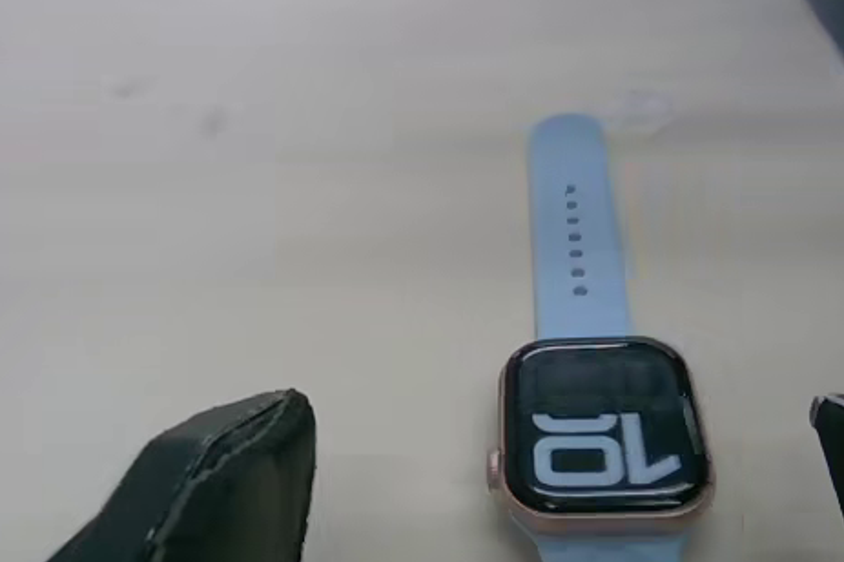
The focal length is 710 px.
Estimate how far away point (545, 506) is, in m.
0.11
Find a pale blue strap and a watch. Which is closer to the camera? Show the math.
Pale blue strap: at (578, 261), depth ≈ 17.0 cm
Watch: at (600, 466), depth ≈ 11.4 cm
Compare the depths: 11.4 < 17.0
Closer: watch
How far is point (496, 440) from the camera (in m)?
0.13
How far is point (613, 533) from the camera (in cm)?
11.3
